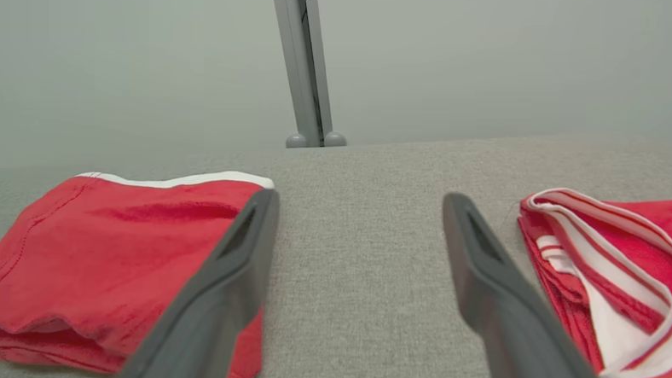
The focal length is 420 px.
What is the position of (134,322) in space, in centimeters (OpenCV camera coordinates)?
(-9.6, 6.3, 20.6)

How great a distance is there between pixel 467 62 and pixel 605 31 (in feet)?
0.675

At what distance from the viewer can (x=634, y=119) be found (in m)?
0.655

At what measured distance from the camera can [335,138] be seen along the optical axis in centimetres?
75.3

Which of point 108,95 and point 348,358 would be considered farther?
point 108,95

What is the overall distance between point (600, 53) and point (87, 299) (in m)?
0.712

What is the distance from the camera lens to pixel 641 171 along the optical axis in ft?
1.145

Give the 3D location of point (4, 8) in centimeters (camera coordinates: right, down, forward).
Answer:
(-54.4, -29.6, 69.8)

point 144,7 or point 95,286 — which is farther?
point 144,7

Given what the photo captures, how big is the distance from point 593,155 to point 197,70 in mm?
608

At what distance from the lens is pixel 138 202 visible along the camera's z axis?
0.282 metres

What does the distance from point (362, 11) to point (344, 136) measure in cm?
21.7

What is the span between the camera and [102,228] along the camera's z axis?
0.854 ft

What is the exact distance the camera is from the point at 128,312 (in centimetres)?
20.8

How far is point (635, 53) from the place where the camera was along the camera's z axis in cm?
59.9

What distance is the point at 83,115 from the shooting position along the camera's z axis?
2.604ft

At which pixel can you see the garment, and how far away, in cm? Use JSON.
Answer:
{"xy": [103, 254], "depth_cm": 24.7}
